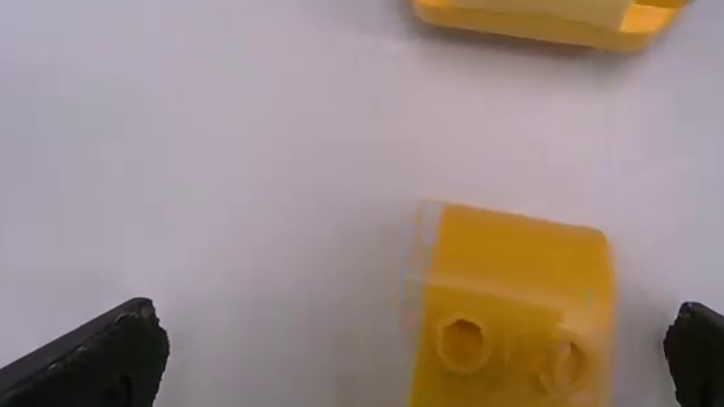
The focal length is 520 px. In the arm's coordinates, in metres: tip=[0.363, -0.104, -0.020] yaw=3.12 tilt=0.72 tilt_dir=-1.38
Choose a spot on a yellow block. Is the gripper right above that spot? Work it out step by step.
Yellow block: pixel (507, 354)
Where the gripper would land: (414, 332)
Offset right in the image ~ 0.017 m
Offset up in the image ~ -0.002 m
Image right, in the arm's axes = (cos(yaw), sin(yaw)) = (cos(3.12), sin(3.12)) = (-1.000, 0.022)
Image up, in the arm's axes = (-sin(yaw), cos(yaw)) = (-0.022, -1.000)
Move = offset right * image right + offset up * image up = 0.017 * (-1.000, 0.022) + (-0.002) * (-0.022, -1.000) = (-0.017, 0.002) m
New position = tip + move = (0.363, -0.104) + (-0.017, 0.002) = (0.346, -0.102) m
Length of the move = sqrt((-0.017)**2 + 0.002**2) = 0.017 m
Lined up (within 0.02 m)? 0.017 < 0.02, so yes
